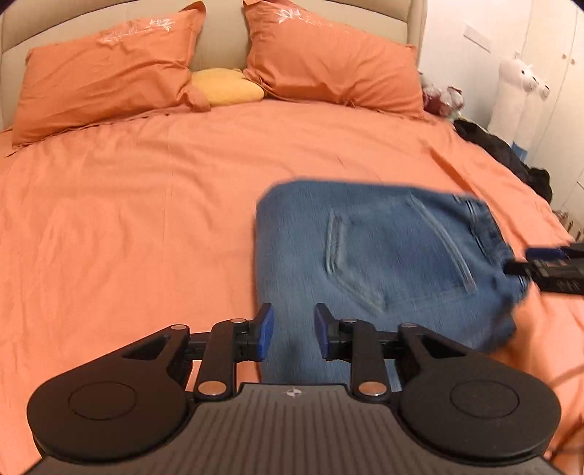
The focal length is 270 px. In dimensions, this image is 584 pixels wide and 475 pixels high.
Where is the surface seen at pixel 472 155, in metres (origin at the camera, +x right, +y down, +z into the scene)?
(0.545, -0.270, 0.663)

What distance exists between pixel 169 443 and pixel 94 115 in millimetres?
793

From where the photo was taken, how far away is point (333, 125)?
0.61 metres

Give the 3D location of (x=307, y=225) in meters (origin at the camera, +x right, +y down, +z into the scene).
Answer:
(0.013, -0.018, 0.261)

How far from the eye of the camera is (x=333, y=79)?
2.333 feet

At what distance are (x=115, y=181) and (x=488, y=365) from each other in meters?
0.49

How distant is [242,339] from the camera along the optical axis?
0.313ft

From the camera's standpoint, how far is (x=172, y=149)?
0.45 meters

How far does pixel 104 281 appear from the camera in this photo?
244 millimetres

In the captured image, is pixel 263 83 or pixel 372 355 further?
pixel 263 83

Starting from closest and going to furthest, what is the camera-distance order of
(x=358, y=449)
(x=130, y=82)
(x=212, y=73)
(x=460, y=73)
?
(x=358, y=449), (x=130, y=82), (x=212, y=73), (x=460, y=73)

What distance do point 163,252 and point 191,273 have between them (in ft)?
0.16

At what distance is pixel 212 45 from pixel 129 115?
14.90 inches

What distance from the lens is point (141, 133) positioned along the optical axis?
49.4 cm

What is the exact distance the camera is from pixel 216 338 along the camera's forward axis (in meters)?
0.09

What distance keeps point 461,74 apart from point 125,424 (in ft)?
6.01

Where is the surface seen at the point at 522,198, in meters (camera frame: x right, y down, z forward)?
(0.624, -0.124, 0.535)

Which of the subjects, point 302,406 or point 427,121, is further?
point 427,121

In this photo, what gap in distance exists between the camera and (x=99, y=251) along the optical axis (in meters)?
0.27

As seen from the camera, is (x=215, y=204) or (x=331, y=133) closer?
(x=215, y=204)

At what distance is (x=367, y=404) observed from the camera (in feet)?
0.18

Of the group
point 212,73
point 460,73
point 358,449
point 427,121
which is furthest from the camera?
point 460,73

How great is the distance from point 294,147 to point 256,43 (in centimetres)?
49.8
